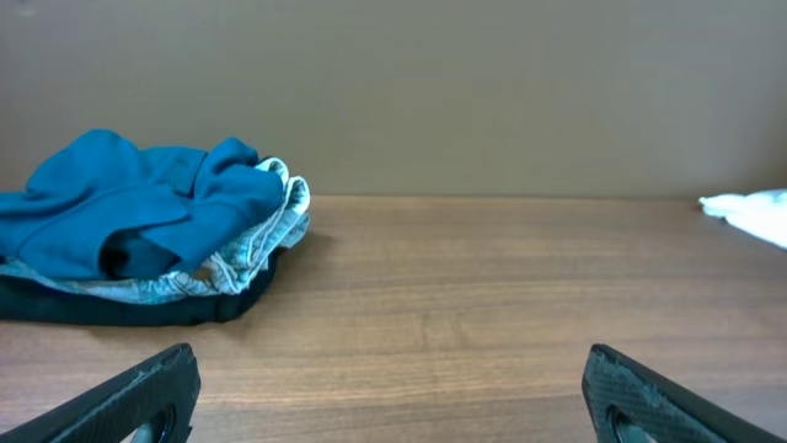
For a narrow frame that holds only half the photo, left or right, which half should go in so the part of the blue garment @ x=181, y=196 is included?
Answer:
left
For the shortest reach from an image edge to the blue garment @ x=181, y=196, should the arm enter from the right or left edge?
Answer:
left
